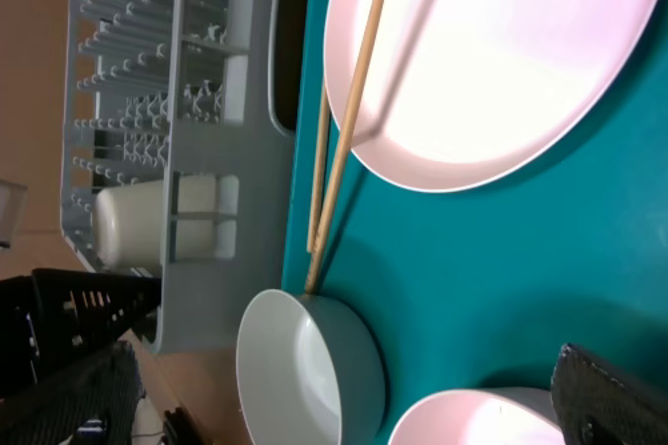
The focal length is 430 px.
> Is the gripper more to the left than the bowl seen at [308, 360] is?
No.
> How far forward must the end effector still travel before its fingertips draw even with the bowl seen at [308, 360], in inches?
Around 6.8 inches to go.
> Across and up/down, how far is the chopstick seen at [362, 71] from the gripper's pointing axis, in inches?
Go 0.3 inches right and 1.6 inches up.
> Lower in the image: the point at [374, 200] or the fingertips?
The fingertips are lower in the image.
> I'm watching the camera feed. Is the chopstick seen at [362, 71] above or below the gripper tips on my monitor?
The chopstick seen at [362, 71] appears above the gripper tips in the shot.
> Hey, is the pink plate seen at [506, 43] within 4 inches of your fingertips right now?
No.
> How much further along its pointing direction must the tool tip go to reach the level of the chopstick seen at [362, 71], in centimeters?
About 17.0 centimeters.
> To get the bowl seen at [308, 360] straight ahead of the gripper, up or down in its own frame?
The gripper should go down.
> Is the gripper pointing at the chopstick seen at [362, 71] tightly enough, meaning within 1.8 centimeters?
No.
